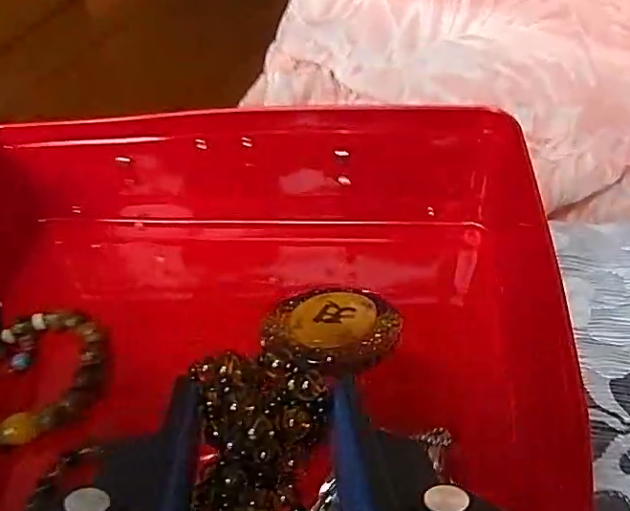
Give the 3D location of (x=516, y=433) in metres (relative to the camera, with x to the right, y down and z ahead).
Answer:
(0.075, 0.065, 0.202)

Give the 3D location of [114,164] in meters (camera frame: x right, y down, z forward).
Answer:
(-0.094, -0.043, 0.262)

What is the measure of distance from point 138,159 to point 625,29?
19.72 inches

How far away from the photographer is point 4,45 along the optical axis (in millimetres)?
1418

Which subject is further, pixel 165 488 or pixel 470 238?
pixel 470 238

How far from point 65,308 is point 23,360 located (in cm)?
3.4

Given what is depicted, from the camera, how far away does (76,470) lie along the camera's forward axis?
0.661ft

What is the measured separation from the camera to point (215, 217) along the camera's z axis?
0.913 ft

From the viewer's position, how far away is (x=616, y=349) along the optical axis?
0.22 metres

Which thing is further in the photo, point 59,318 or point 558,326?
point 59,318

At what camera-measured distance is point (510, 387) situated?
21.5cm

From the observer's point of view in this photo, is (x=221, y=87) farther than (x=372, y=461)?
Yes

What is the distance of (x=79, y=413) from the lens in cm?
21.8

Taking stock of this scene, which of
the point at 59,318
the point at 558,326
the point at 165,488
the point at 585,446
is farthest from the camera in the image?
the point at 59,318

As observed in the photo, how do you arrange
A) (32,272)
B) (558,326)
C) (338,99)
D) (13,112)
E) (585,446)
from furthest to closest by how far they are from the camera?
(13,112) > (338,99) > (32,272) > (558,326) > (585,446)

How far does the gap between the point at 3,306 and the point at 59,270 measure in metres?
0.03

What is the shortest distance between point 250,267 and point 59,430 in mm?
110

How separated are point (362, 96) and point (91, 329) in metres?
0.47

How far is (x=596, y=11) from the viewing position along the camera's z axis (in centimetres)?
52.3

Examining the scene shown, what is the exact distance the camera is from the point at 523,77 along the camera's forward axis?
532 mm

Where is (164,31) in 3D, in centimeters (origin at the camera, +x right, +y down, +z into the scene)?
(-39.7, -60.6, 146.8)

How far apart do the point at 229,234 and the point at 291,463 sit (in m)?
0.18

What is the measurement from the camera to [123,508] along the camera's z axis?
74 mm
